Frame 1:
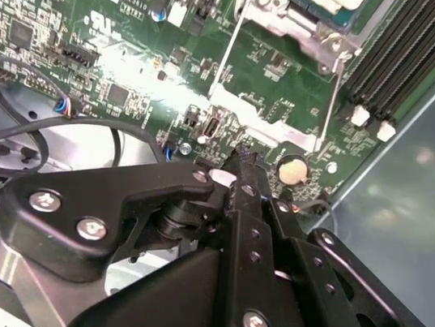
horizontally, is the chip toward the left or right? Left.
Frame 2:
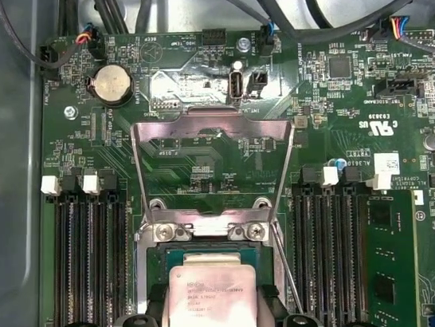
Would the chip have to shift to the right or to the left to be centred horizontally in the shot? Left.
